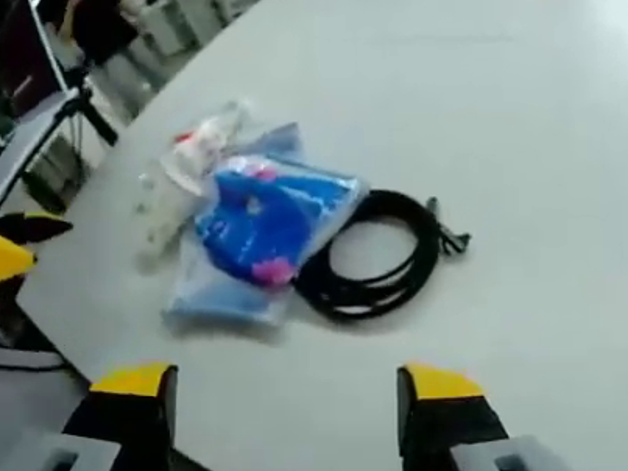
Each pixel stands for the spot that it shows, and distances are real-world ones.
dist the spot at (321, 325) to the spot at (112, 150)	56.0 cm
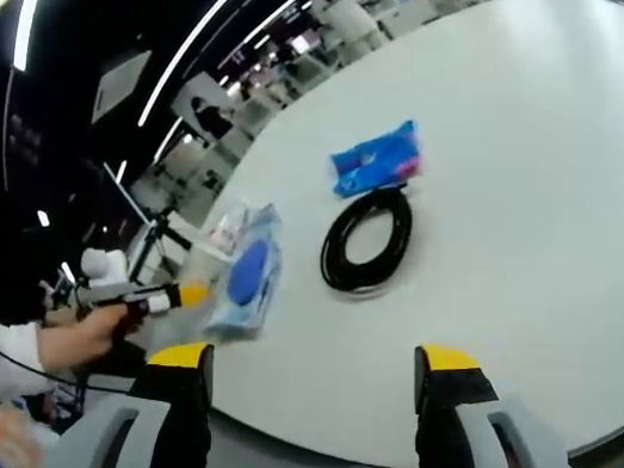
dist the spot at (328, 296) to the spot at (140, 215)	61.8 cm
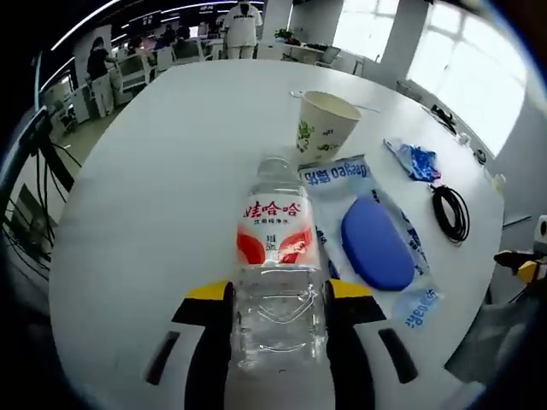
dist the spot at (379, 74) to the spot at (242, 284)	189.0 cm
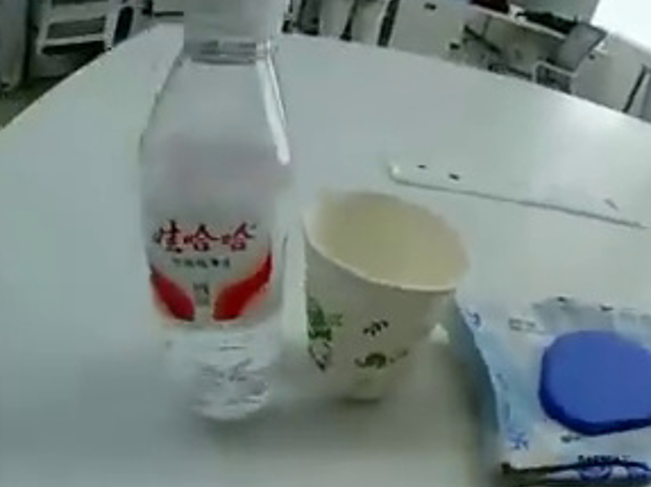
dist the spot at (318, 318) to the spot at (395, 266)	4.3 cm
